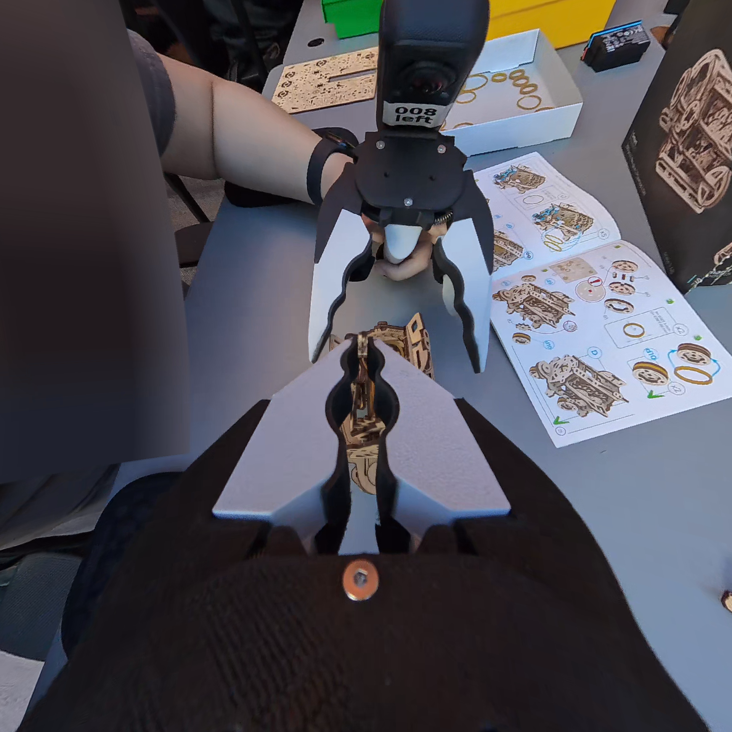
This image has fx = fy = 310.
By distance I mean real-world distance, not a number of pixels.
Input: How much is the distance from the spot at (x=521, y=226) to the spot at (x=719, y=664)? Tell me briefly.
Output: Approximately 32.3 cm.
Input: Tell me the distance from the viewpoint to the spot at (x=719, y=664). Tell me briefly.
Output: 15.8 cm from the camera.
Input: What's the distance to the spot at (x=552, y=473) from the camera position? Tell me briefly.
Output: Roughly 21.0 cm.
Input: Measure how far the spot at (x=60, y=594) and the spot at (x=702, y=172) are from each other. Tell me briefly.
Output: Looks like 72.6 cm.
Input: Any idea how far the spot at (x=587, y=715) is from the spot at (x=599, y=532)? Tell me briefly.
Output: 20.3 cm or so.
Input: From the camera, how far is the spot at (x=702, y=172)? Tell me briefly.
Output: 22.0 cm.
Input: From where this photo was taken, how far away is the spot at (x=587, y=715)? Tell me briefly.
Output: Roughly 3.8 cm.
